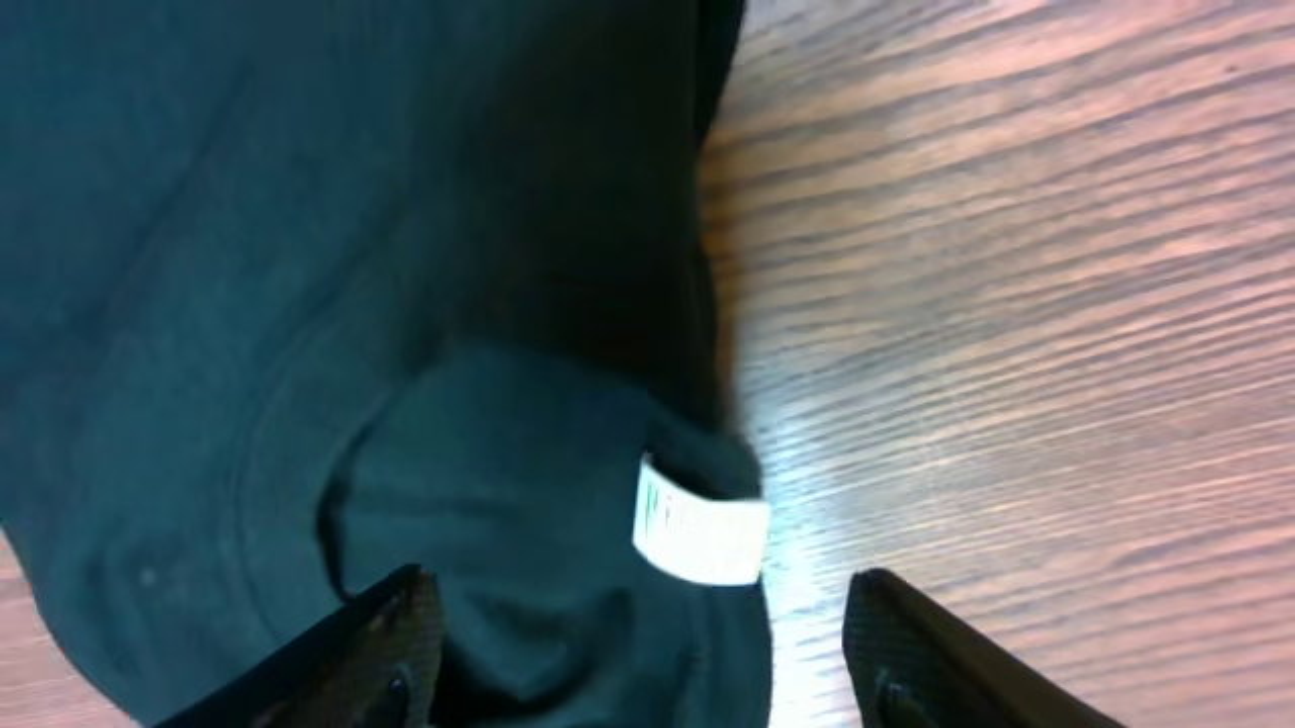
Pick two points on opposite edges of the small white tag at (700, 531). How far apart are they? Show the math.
Actual span ≈ 3.1 cm
Opposite edges: (636, 508), (761, 554)
Span in pixels = √((761 − 636)² + (554 − 508)²) = 133 px
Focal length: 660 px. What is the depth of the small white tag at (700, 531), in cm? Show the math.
Depth = focal length × actual span / span in pixels = 660 × 3.1 / 133 = 15.4 cm
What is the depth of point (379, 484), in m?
0.183
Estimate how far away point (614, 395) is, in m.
0.166
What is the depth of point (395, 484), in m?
0.182
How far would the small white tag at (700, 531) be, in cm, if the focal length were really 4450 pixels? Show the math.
Depth = focal length × actual span / span in pixels = 4450 × 3.1 / 133 = 103.7 cm
